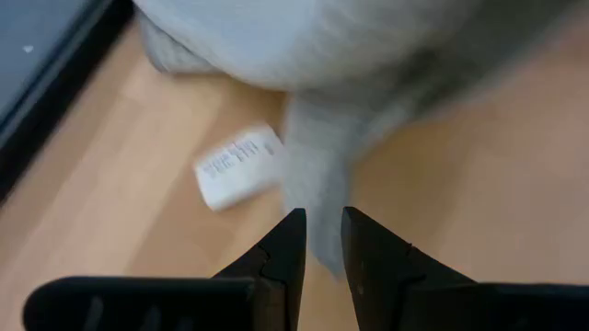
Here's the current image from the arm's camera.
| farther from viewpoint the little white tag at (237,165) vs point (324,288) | The little white tag at (237,165). |
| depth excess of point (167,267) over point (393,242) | 80 mm. |
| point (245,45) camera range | 168 mm. |
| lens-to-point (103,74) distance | 201 mm. |
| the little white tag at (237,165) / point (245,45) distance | 68 mm. |
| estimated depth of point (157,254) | 158 mm. |
